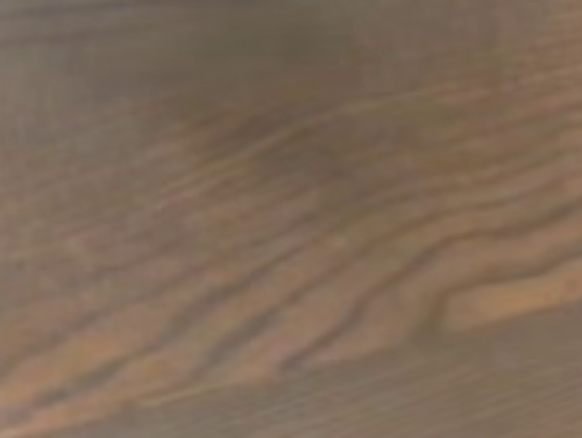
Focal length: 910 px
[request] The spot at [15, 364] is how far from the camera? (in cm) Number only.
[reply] 40.0
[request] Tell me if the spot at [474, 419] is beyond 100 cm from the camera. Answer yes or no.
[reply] no
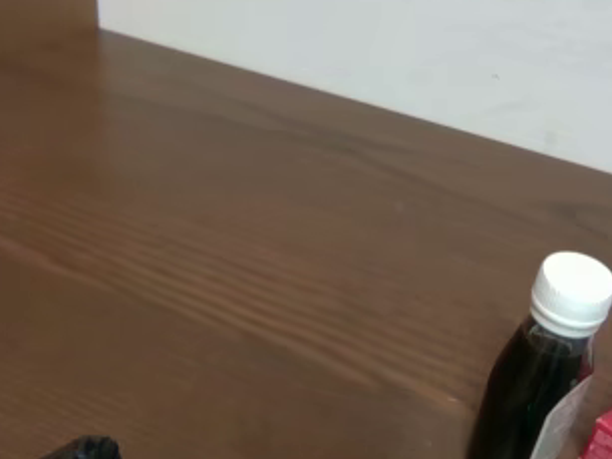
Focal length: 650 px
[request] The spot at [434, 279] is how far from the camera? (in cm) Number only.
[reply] 41.3
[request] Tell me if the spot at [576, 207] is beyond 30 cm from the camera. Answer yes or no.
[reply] yes
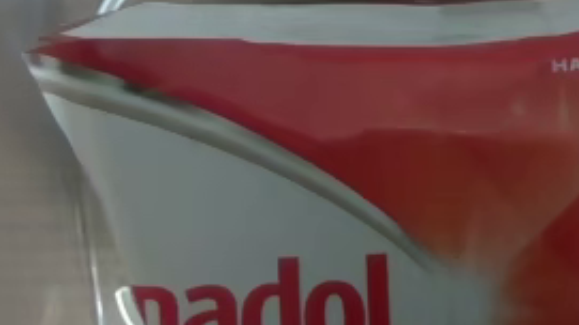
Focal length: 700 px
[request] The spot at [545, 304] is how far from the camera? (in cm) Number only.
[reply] 6.5
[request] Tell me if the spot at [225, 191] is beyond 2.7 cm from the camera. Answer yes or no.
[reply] yes
